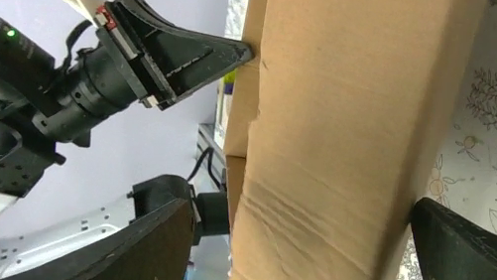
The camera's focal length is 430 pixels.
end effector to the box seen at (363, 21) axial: 4 centimeters
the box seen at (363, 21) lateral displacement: 2 centimeters to the right
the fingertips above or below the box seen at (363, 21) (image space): below
